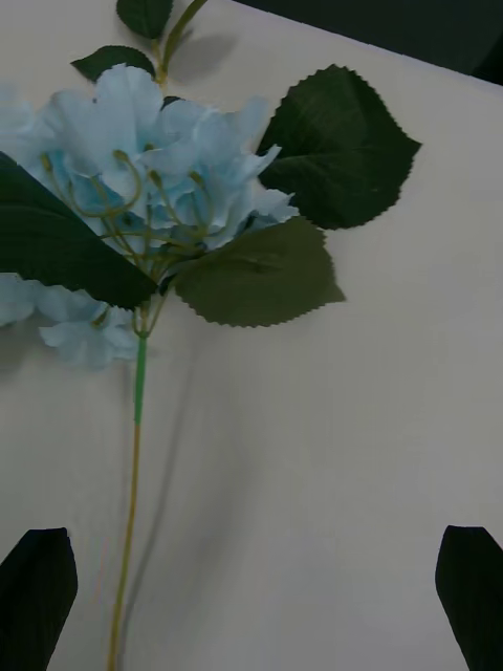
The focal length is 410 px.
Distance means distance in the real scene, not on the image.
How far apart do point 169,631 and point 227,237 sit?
19.8cm

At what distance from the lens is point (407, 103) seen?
27.4cm

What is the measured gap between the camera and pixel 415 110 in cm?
27.2

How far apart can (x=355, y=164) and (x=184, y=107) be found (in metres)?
0.11

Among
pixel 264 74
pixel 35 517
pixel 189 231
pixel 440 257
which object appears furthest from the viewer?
pixel 264 74

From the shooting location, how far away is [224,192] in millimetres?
181

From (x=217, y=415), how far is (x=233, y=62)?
241 mm

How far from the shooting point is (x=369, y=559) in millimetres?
212

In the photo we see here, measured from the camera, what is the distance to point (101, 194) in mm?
180

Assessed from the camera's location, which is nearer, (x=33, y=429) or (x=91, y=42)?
(x=33, y=429)

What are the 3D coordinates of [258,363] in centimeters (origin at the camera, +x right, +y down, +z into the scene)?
(0.7, 1.5, 23.7)

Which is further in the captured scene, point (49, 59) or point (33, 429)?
point (49, 59)

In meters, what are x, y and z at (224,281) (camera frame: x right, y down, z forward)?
(-0.013, -0.033, 0.245)

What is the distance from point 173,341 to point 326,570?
0.486 ft

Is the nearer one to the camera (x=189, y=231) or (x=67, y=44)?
(x=189, y=231)

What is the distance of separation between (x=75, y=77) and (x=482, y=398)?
335 millimetres

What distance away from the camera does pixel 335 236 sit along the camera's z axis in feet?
0.83

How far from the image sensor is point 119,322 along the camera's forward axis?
239 mm

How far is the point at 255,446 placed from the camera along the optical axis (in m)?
0.23

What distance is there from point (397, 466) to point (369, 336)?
73mm

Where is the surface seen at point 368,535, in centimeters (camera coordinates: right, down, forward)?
(6.4, 10.4, 21.5)

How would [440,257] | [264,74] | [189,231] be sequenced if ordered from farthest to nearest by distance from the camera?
1. [264,74]
2. [440,257]
3. [189,231]

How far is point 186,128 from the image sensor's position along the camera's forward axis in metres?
0.18
